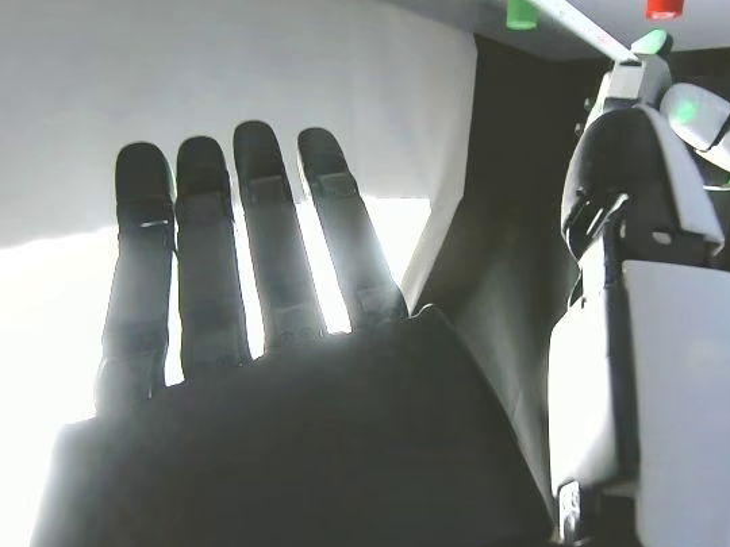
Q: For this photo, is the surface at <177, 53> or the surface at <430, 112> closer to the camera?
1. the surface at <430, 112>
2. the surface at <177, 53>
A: 2. the surface at <177, 53>
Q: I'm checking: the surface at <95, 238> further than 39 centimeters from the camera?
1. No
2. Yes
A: 1. No
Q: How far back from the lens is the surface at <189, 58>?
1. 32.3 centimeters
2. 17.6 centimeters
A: 1. 32.3 centimeters
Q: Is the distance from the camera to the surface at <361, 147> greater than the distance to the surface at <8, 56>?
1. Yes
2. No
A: 1. Yes
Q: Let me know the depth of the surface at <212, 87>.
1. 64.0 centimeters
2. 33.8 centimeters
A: 2. 33.8 centimeters
